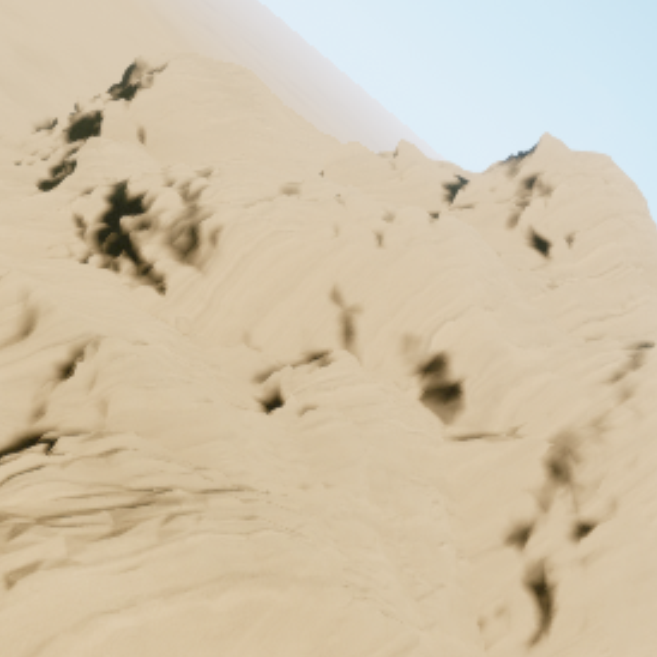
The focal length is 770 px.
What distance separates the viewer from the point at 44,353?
82.7ft

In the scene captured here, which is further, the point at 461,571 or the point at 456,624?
the point at 461,571

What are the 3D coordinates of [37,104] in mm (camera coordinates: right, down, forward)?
(-27400, -20699, 78475)

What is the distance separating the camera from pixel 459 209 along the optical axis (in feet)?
141

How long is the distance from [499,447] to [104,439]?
16.5 metres

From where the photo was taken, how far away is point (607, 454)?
2913 centimetres

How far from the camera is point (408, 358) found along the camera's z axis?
104 feet

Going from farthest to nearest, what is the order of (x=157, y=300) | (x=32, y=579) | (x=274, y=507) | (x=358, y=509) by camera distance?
(x=157, y=300) > (x=358, y=509) > (x=274, y=507) > (x=32, y=579)

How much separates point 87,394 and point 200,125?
36793 mm

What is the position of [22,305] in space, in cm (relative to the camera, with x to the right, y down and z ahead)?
(-1070, -62, 2820)

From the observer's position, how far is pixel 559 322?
35.5 metres

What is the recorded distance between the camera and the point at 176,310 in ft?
108

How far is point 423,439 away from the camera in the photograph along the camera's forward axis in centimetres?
2923

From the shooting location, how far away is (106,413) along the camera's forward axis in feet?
73.7

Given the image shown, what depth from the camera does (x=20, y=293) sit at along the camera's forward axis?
28.6m

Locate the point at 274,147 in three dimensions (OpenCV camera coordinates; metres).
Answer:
(-3.63, -12.52, 57.25)

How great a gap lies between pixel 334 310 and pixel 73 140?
37.5m

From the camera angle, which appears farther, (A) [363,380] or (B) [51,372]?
(A) [363,380]

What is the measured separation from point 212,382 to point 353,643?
1201cm

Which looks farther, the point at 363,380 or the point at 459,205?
the point at 459,205

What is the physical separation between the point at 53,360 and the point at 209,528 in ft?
39.3

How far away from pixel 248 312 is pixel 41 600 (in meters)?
20.3

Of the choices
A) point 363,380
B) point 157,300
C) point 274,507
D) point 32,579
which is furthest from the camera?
point 157,300
